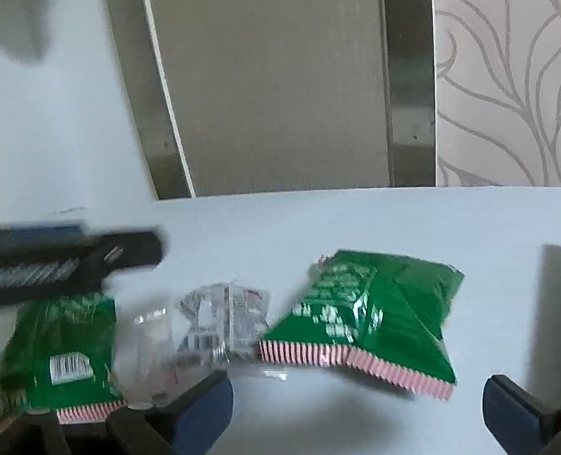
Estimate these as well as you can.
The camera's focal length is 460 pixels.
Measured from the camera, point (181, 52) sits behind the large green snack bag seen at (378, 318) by 11 inches.
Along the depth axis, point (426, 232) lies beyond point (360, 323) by 6 inches.
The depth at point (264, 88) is 21 inches.
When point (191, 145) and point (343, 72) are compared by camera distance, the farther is point (191, 145).
